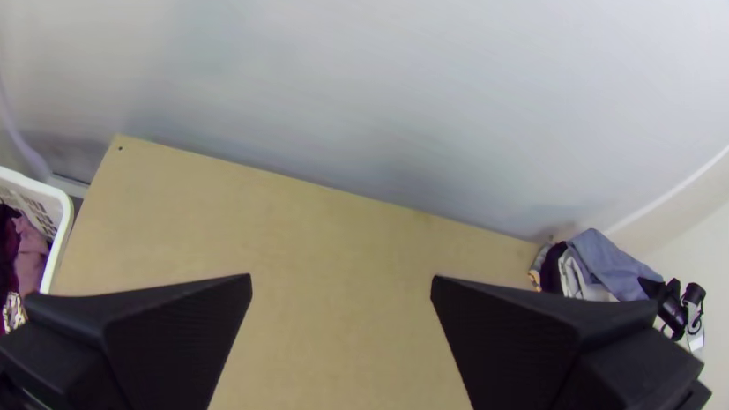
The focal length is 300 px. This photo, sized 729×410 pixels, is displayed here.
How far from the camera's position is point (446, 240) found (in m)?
0.60

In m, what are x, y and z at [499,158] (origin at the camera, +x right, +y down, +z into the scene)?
(0.285, -0.098, 0.592)

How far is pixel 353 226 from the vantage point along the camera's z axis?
519 mm

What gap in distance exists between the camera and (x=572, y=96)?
0.43 metres

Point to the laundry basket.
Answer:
(22,180)

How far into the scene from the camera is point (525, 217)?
0.81 m

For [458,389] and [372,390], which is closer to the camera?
[372,390]

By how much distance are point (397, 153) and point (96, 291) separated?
1.865ft

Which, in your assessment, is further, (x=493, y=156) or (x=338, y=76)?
(x=493, y=156)

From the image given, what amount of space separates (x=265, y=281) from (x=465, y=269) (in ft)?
1.28

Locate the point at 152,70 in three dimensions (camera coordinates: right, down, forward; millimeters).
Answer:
(-339, -223, 370)

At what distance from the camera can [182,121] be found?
47.9cm

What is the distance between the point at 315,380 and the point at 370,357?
93mm

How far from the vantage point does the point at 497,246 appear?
666mm

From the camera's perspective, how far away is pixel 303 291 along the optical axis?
42.7cm

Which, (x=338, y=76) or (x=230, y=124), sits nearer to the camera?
(x=338, y=76)

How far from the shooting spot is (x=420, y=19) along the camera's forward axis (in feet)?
1.14

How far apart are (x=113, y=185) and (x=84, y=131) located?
280mm
